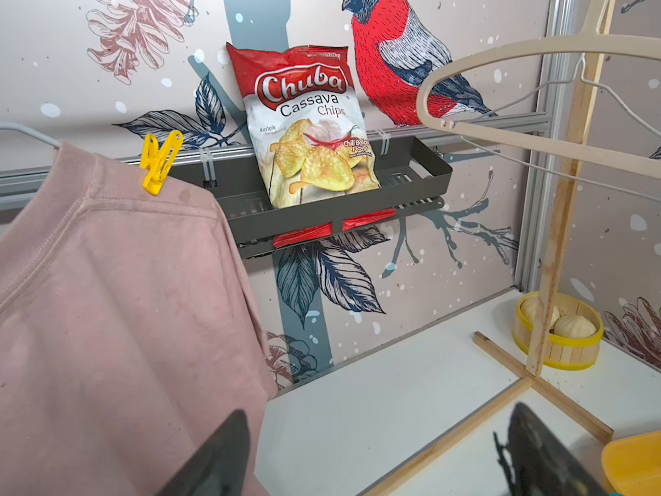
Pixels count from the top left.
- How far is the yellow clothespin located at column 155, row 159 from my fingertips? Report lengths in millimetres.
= 265
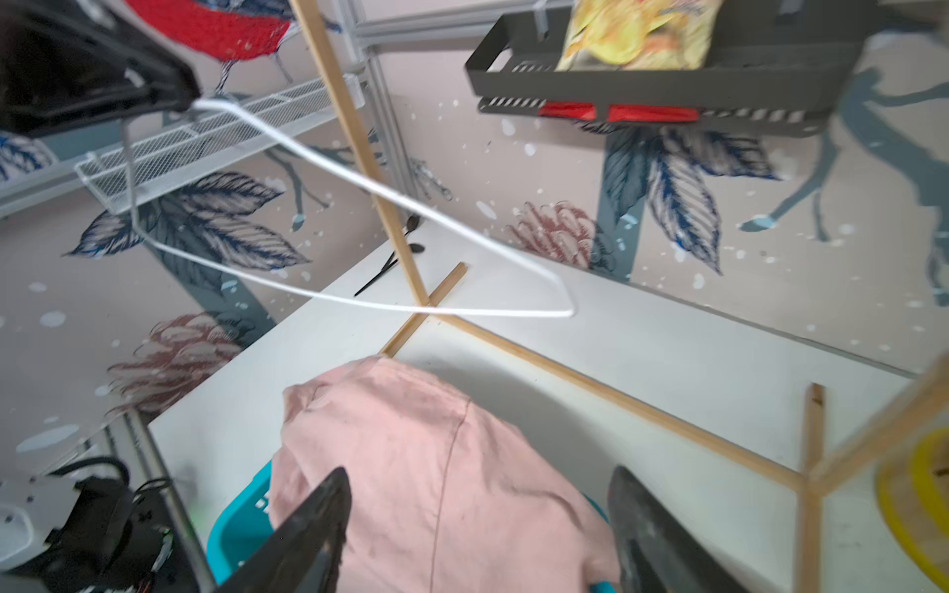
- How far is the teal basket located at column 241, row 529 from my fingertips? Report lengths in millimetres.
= 428
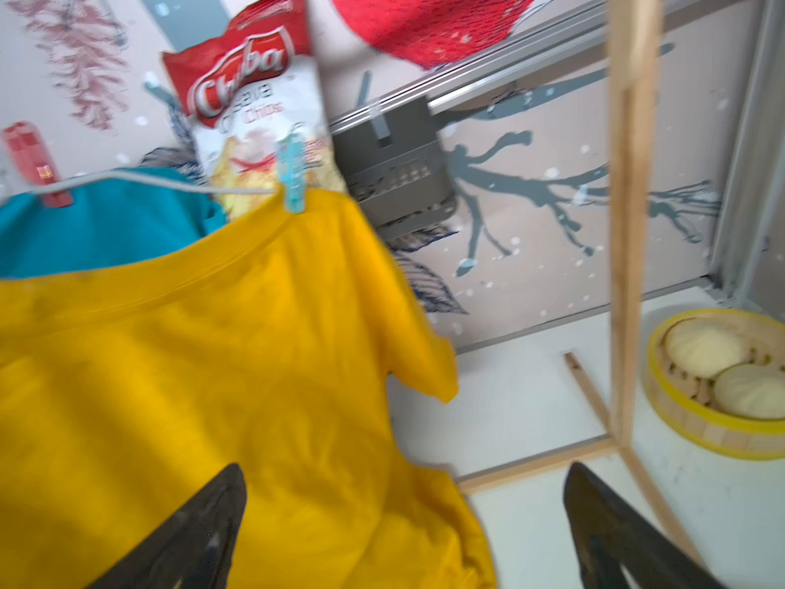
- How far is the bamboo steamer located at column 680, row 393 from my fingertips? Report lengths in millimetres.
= 442
